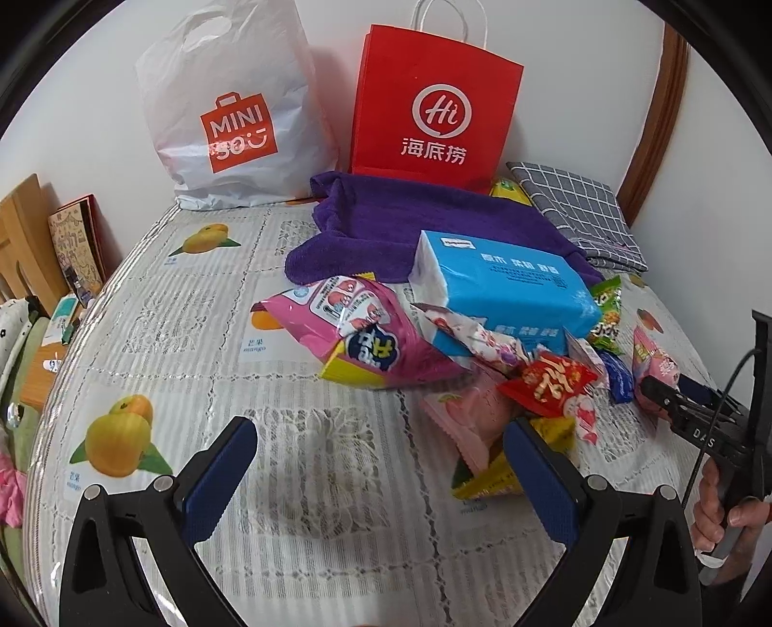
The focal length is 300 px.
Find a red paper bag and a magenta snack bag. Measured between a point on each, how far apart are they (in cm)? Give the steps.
Red paper bag: pixel (435, 101), depth ~ 30.3 cm
Magenta snack bag: pixel (352, 323), depth ~ 13.7 cm
Offset in the image plane ~ 32.1 cm
Depth offset = 30.3 - 13.7 = 16.6 cm
Straight-line distance = sqrt(offset in the image plane**2 + depth offset**2) = sqrt(32.1**2 + 16.6**2) = 36.1 cm
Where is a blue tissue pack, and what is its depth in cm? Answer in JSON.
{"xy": [521, 293], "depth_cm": 19.0}
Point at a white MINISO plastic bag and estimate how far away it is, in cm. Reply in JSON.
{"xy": [237, 123], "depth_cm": 26.3}
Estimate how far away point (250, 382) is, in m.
0.18
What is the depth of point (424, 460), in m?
0.16
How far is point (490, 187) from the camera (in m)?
0.42
